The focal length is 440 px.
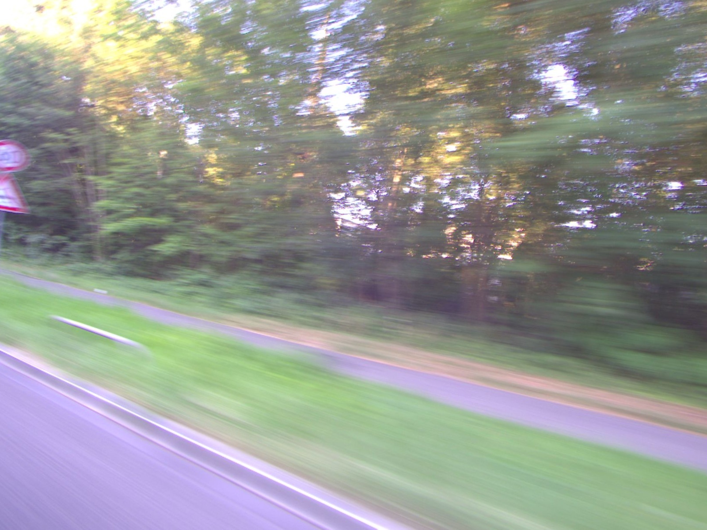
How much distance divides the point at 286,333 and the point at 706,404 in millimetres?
7804

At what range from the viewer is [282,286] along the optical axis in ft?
51.4

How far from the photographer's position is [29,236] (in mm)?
21324

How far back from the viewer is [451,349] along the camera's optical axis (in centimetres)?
889

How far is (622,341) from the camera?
7.79 metres

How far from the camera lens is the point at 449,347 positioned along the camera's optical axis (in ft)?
30.0

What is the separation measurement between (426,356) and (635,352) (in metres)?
3.77

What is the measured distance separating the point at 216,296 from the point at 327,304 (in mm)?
3239

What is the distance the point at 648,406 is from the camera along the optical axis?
6302 mm

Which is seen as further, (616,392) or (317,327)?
(317,327)

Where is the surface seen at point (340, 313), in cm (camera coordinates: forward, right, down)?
(1121, -33, 122)

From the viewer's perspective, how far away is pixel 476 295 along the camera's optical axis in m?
12.4

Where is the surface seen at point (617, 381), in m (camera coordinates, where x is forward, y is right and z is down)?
(7.38, 4.58, 1.94)

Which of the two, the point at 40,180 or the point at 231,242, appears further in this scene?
the point at 40,180

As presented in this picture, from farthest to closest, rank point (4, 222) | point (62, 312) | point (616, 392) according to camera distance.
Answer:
1. point (4, 222)
2. point (62, 312)
3. point (616, 392)

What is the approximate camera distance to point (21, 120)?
1813cm

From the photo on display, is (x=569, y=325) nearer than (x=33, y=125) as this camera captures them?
Yes

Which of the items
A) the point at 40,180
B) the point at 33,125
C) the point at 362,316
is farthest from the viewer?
the point at 40,180

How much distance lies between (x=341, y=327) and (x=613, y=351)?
578 centimetres

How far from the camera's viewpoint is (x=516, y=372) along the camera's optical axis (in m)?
7.86

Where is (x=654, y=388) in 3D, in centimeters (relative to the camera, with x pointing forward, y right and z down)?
(733, 520, 205)

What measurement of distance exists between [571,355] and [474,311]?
4.15 metres

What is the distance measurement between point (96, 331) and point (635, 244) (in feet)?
26.8
